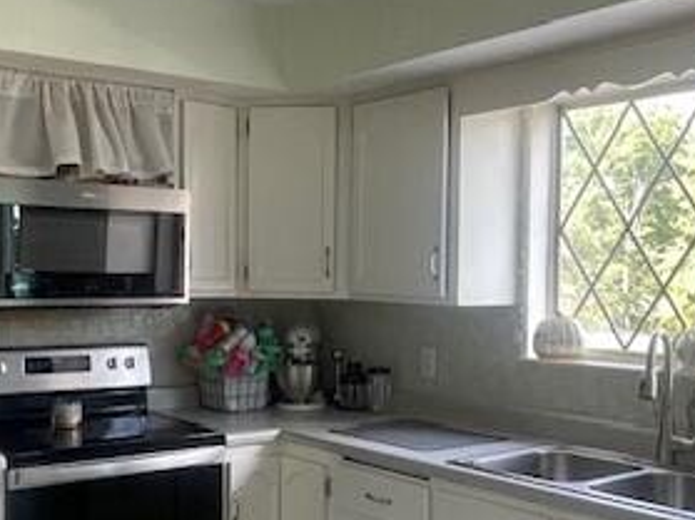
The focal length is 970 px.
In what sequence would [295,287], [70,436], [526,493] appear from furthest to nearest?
[295,287] > [70,436] > [526,493]

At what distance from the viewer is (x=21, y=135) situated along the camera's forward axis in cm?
300

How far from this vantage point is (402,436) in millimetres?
3078

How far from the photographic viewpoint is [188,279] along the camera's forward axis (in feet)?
11.0

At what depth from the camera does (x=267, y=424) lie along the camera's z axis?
3.29 metres

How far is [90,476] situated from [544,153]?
181 cm

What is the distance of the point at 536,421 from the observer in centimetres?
314

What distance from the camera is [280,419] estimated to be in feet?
11.2

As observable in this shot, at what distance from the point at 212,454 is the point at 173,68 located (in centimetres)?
125

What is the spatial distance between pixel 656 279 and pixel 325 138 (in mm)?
1267

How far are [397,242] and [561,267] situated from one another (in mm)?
554

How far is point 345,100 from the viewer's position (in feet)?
11.6

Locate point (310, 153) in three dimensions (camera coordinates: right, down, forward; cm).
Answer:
(-14, -38, 355)

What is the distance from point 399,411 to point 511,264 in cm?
73

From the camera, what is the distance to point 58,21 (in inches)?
114

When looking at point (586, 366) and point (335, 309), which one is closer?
point (586, 366)

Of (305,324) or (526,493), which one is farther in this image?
(305,324)

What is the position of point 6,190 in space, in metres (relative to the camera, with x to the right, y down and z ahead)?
(-1.03, -0.21, 2.87)

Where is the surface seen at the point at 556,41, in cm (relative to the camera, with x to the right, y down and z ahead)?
(58, -60, 276)

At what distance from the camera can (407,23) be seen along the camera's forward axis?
9.81ft

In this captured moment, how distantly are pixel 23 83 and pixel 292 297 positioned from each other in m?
1.20

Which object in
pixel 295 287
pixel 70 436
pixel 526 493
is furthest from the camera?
pixel 295 287
